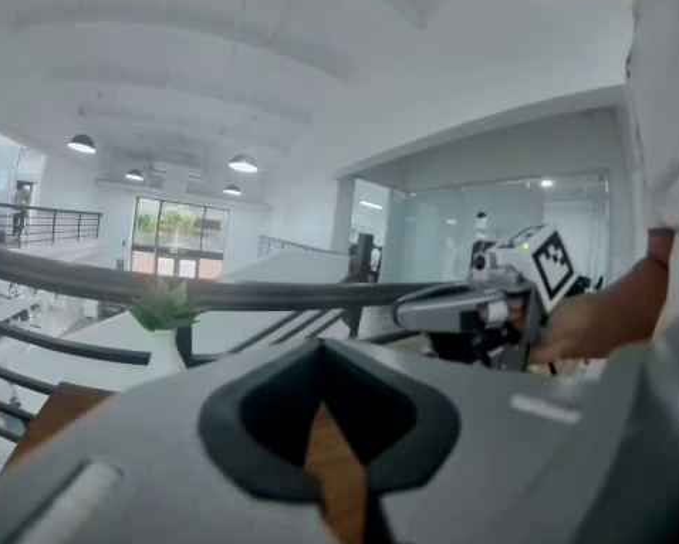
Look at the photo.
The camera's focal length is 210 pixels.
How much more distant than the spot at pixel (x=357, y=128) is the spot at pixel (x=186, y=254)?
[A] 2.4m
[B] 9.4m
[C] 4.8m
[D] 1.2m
[A]

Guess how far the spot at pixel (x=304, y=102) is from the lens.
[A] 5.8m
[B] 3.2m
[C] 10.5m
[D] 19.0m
[B]

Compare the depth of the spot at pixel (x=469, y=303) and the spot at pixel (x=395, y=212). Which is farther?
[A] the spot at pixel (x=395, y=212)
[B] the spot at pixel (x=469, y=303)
[A]

